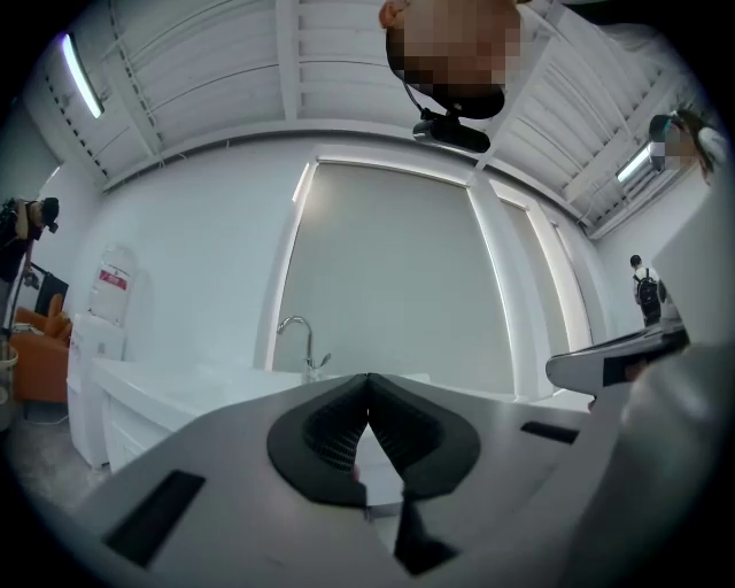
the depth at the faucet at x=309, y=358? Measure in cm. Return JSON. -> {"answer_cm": 60.8}
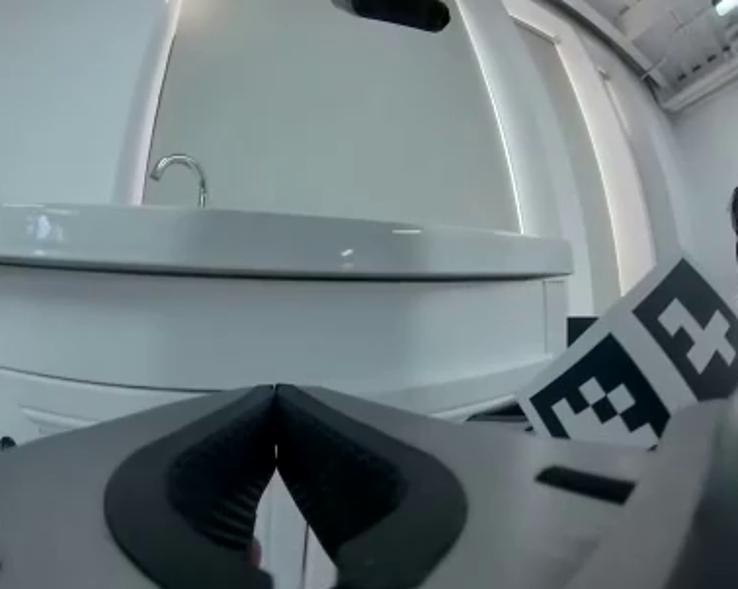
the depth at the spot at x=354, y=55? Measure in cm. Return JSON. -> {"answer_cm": 100.2}
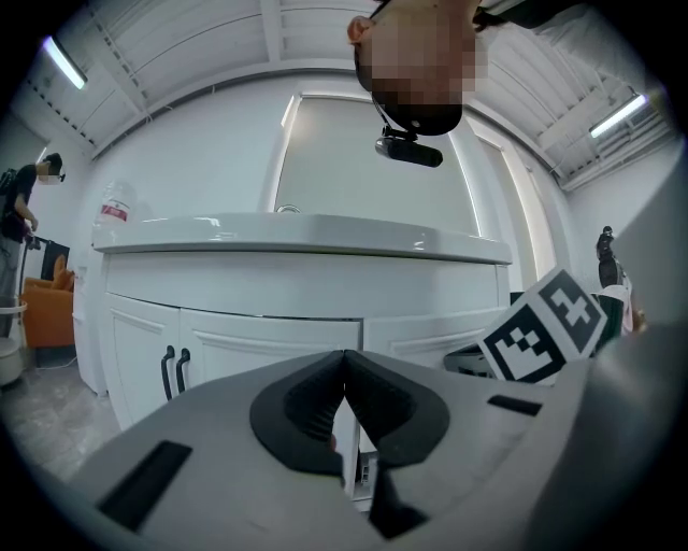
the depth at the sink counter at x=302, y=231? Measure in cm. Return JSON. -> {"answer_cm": 20.5}
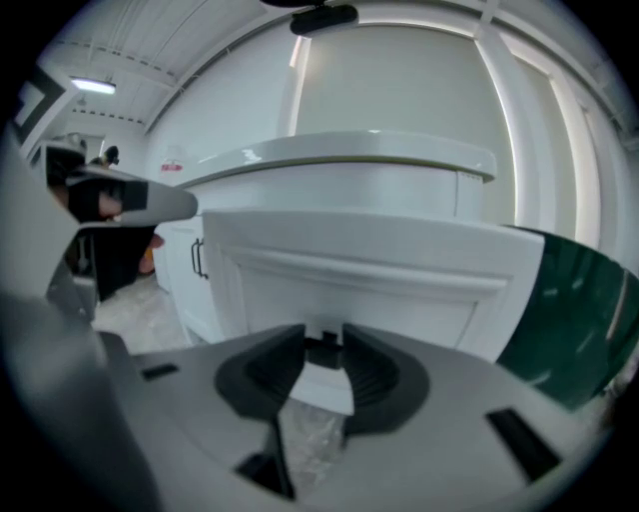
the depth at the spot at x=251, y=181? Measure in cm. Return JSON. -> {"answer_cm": 28.3}
